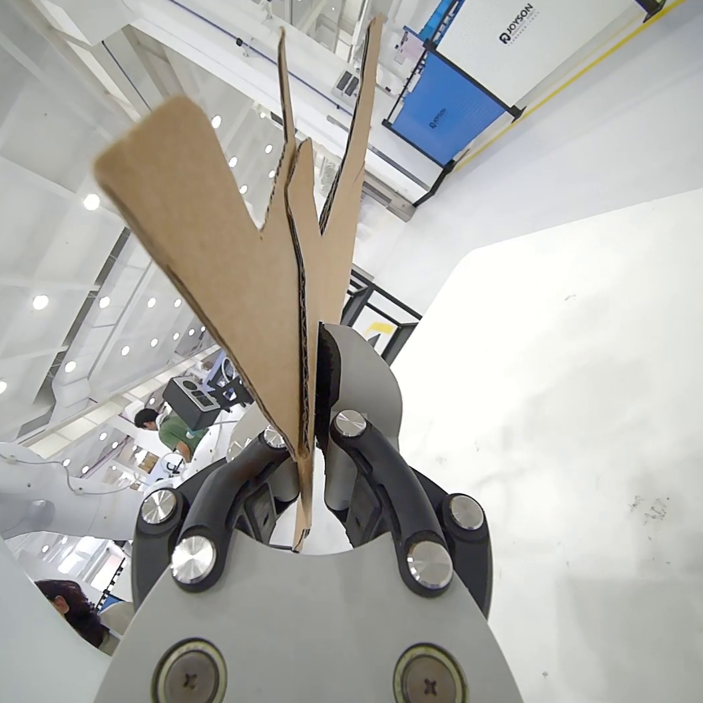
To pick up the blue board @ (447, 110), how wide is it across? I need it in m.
0.785
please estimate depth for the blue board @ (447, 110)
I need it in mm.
3050
